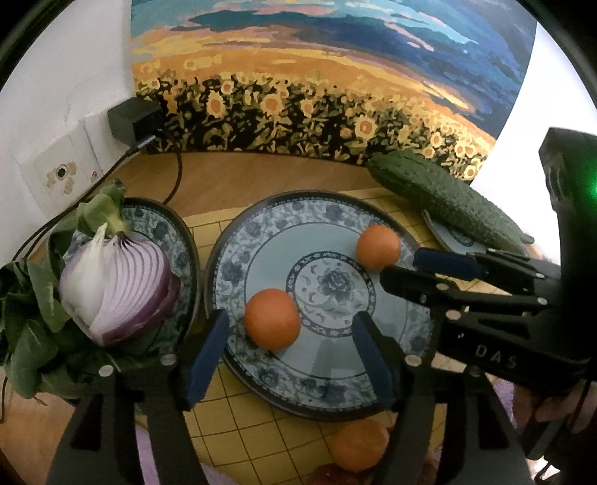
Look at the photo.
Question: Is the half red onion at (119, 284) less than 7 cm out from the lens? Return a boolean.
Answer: false

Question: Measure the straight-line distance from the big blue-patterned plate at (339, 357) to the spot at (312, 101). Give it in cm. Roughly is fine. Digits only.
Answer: 25

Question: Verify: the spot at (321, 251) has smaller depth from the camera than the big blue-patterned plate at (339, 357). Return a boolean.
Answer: false

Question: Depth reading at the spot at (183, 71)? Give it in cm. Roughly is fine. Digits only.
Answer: 17

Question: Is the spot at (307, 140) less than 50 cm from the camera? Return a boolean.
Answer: true

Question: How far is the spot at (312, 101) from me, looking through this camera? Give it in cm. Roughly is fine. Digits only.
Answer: 21

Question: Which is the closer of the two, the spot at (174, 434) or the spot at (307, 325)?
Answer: spot at (174, 434)

